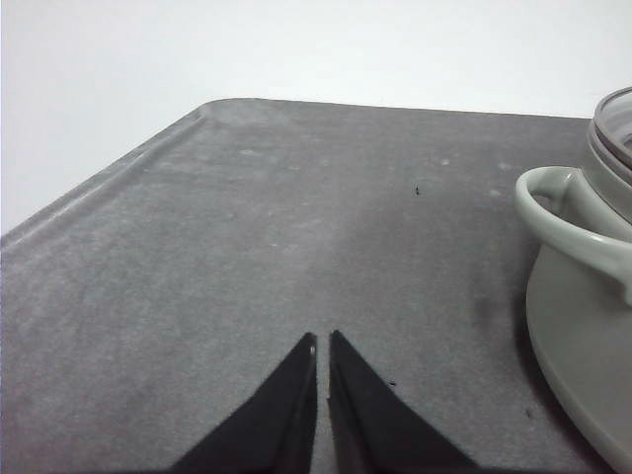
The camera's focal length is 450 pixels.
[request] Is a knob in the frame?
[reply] No.
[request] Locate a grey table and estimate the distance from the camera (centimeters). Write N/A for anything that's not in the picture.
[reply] (296, 228), 41 centimetres
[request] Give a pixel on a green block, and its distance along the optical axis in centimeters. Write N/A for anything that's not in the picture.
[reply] N/A
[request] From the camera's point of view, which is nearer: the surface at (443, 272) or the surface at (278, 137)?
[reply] surface at (443, 272)
